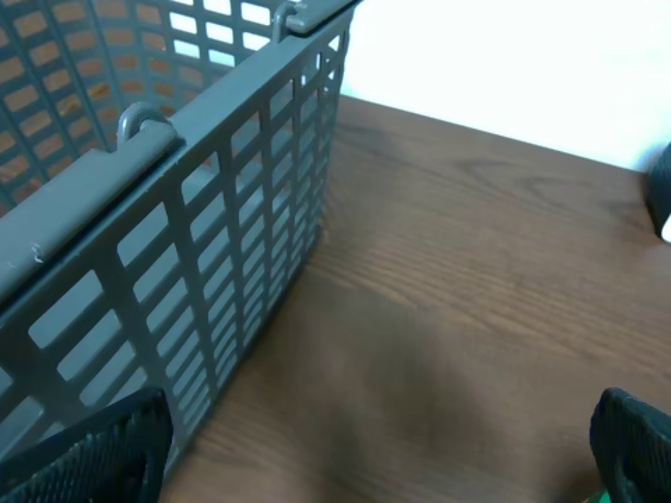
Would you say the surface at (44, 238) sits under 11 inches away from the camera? Yep
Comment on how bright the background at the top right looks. It is very bright and washed out to nearly plain white.
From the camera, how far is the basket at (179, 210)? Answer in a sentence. From where the picture was taken, the basket at (179, 210) is about 7.2 inches away.
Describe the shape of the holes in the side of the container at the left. They are roughly rectangular with rounded corners.
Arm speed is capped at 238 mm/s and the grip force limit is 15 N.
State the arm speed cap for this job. The arm speed is capped at 238 mm/s.
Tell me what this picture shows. A grey plastic basket with a grid of openings stands on a brown wood-grain surface, with dark gripper fingers at the bottom corners and a dark object partly visible at the right edge.
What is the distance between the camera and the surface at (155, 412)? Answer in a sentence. Measured from the camera, the surface at (155, 412) is 3.9 inches away.
